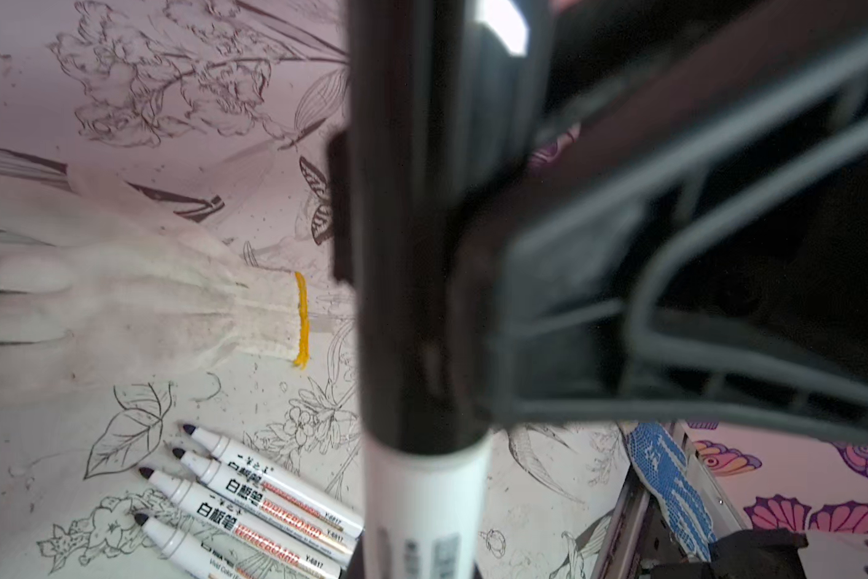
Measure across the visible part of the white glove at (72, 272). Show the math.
True span ≈ 10.6 cm
Opposite edges: (67, 192), (81, 387)
Span in the image = √((81 - 67)² + (387 - 192)²) = 196 px
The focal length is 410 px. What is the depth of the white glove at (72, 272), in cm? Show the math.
Distance = focal length × true span / span in the image = 410 × 10.6 / 196 = 22.2 cm
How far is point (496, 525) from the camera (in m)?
0.349
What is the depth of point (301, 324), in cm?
30.0
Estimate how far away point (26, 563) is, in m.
0.179
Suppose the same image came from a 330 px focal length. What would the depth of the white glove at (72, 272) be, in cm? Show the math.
Distance = focal length × true span / span in the image = 330 × 10.6 / 196 = 17.8 cm
